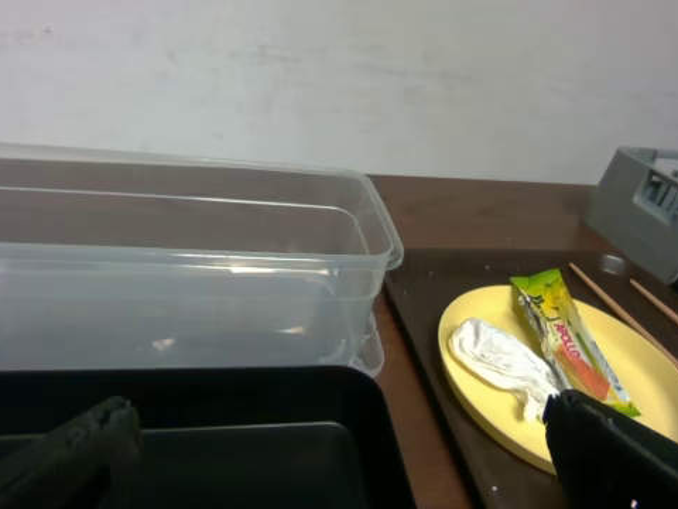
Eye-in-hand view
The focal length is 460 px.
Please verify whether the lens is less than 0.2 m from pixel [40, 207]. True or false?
false
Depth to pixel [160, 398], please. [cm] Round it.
26 cm
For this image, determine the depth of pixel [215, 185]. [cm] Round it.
36 cm
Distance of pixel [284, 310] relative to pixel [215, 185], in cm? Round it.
13 cm
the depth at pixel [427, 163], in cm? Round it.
65 cm
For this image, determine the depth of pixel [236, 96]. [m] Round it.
0.55 m
